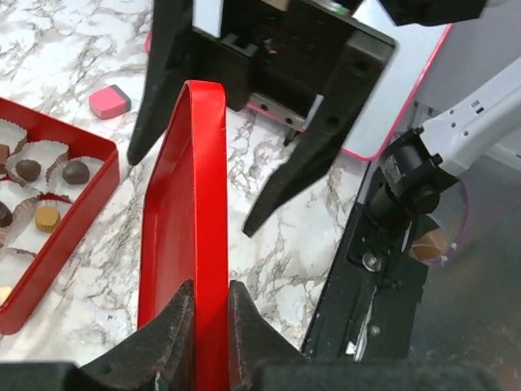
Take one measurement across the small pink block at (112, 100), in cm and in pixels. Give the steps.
Real span ≈ 5.7 cm
Opposite edges: (91, 109), (127, 95)
Span in the image = sqrt((127 - 91)^2 + (109 - 95)^2) = 39 px
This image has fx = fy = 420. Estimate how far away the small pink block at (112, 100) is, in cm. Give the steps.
Depth = focal length * real span / span in the image = 420 * 5.7 / 39 = 61.4 cm
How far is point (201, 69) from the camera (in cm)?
28.0
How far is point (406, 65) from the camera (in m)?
0.61
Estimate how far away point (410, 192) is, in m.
0.52
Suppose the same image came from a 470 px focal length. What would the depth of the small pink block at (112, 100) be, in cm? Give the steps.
Depth = focal length * real span / span in the image = 470 * 5.7 / 39 = 68.7 cm
